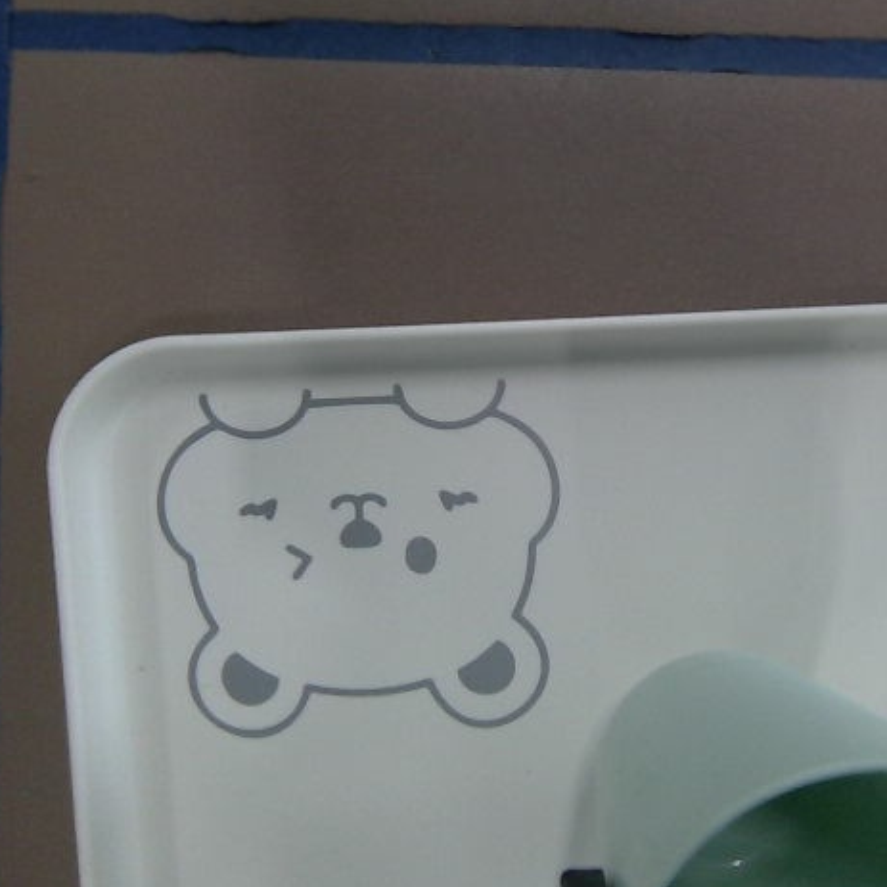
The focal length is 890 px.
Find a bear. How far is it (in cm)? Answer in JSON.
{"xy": [359, 554], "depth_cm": 22.8}
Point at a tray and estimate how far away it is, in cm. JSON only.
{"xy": [138, 753], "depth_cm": 23.0}
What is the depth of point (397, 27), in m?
0.224
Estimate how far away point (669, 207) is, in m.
0.226
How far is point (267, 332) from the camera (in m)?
0.227
